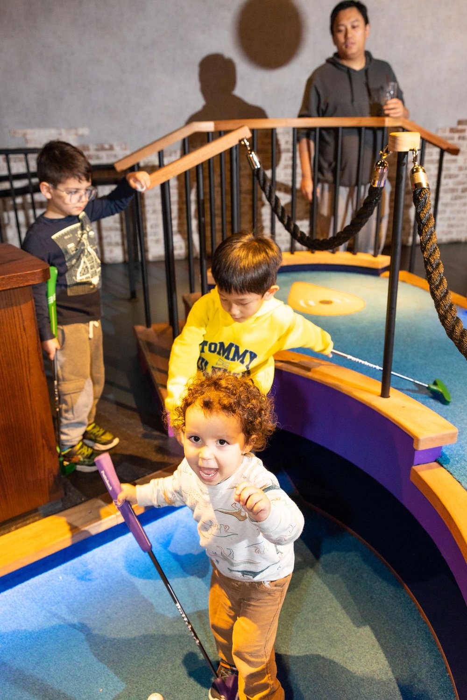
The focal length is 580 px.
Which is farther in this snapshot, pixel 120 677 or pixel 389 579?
pixel 389 579

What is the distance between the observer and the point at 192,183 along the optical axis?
5.65 m

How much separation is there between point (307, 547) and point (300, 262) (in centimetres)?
197

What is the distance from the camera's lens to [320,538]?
2301 mm

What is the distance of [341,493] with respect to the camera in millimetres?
2377

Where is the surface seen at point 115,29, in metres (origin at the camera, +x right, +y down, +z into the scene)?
(-1.02, -2.76, 5.00)

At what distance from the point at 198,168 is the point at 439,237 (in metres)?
4.54

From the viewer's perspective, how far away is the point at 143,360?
318 cm

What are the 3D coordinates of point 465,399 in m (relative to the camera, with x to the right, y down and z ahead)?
(0.87, 0.19, 2.18)

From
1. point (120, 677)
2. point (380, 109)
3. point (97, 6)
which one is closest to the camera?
point (120, 677)

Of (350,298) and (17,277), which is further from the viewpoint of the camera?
(350,298)

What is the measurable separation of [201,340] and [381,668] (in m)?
1.17

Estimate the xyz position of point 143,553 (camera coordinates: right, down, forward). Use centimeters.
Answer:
(-34, 77, 219)

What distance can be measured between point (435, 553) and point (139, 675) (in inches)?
40.4

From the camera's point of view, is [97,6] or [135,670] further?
[97,6]

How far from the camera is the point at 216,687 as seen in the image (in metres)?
1.66

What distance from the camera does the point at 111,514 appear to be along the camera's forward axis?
2135 millimetres

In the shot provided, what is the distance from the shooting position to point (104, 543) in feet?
7.30

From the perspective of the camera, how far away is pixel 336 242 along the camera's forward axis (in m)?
2.40

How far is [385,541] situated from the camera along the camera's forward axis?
2.18m

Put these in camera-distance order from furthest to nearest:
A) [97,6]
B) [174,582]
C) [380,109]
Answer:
1. [97,6]
2. [380,109]
3. [174,582]

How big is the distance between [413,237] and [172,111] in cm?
292

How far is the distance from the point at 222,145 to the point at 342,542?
1.73m
